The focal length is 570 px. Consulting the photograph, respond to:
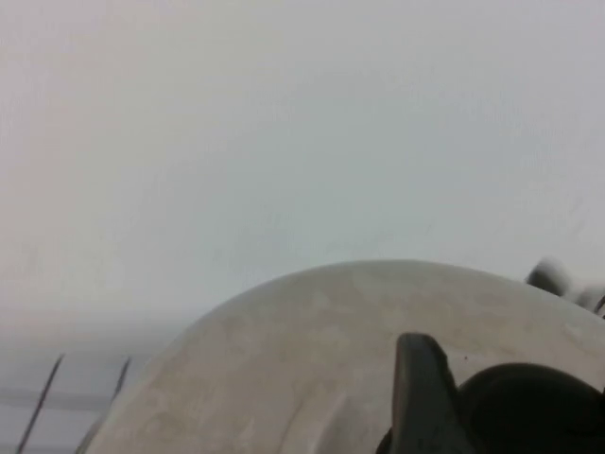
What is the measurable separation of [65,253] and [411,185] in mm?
278

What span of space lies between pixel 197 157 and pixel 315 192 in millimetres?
94

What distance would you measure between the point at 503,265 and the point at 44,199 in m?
0.376

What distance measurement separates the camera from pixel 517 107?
0.418 meters

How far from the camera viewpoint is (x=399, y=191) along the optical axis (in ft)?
1.474

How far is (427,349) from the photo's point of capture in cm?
10.3

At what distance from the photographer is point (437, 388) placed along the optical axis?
0.291 ft

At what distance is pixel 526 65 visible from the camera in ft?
1.318

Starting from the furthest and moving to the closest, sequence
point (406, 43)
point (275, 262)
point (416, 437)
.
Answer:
point (275, 262) > point (406, 43) > point (416, 437)

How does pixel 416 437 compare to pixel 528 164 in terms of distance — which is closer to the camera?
pixel 416 437

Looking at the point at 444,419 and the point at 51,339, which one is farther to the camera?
the point at 51,339

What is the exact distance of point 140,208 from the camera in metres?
0.440

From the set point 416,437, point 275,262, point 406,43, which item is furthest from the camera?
point 275,262

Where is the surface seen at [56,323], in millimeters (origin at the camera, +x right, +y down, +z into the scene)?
(-205, 75, 487)

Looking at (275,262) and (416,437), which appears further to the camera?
(275,262)

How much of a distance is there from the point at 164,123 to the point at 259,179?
8.0 cm

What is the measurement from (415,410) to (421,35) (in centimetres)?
34.9

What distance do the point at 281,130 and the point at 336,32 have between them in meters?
0.077

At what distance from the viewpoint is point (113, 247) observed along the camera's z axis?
45.6 centimetres

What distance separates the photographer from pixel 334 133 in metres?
0.420

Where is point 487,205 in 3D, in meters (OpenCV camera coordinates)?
(0.152, -0.024, 0.464)

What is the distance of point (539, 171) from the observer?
449 mm

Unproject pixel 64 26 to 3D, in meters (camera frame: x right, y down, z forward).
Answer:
(-0.149, -0.133, 0.367)
